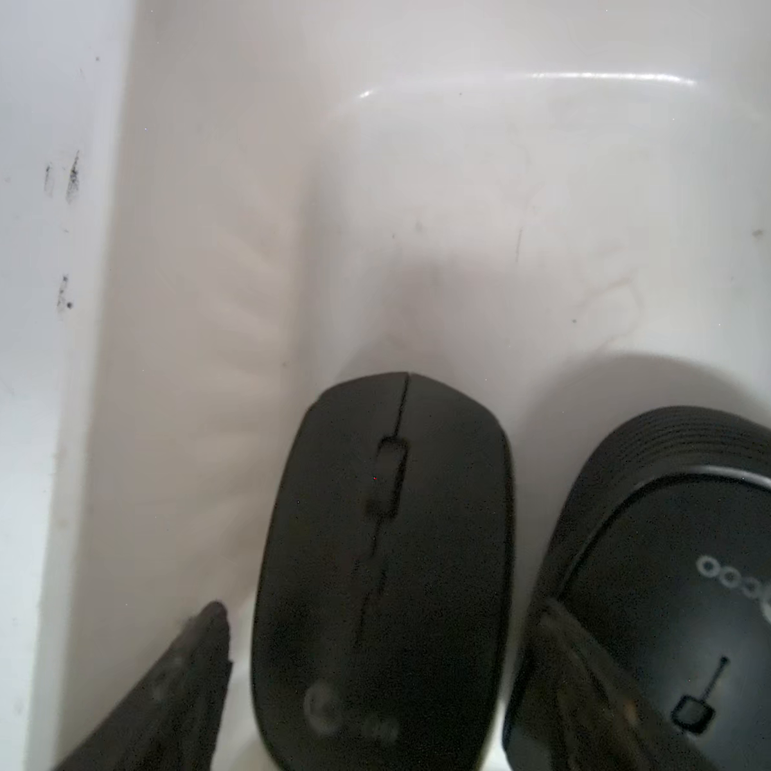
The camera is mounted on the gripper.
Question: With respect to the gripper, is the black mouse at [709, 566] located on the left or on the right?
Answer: Right, I think.

